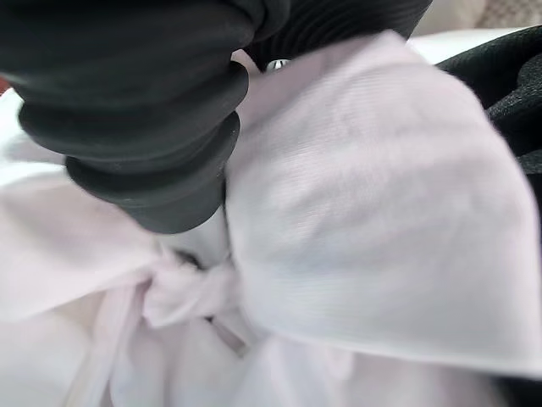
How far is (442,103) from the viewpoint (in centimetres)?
7.3

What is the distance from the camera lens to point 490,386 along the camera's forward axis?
0.281ft

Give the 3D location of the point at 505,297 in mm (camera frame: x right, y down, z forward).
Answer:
(61, 21, 67)

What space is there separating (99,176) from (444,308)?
0.304ft

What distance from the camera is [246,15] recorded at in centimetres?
4.8

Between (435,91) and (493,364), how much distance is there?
0.073m

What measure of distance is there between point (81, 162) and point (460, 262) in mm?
98

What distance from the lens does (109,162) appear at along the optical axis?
0.204 ft

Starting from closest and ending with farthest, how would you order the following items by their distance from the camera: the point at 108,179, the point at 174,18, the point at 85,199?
the point at 174,18
the point at 108,179
the point at 85,199

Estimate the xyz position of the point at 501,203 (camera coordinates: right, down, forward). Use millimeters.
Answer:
(63, -2, 71)

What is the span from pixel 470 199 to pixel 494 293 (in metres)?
0.025

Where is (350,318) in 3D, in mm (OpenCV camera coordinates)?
(25, 29, 75)

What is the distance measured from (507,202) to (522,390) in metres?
0.064

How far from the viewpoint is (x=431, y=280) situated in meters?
0.072

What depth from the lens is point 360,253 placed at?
72 mm

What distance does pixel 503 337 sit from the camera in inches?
2.64

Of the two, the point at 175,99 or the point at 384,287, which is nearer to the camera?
the point at 175,99

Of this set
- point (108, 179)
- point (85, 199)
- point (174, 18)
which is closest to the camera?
point (174, 18)

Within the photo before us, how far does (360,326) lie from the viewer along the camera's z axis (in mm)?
75

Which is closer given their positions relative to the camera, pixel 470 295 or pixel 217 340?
pixel 470 295

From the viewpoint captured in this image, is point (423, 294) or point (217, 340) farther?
point (217, 340)

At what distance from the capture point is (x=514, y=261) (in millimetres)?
68

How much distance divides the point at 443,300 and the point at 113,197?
8.7 cm
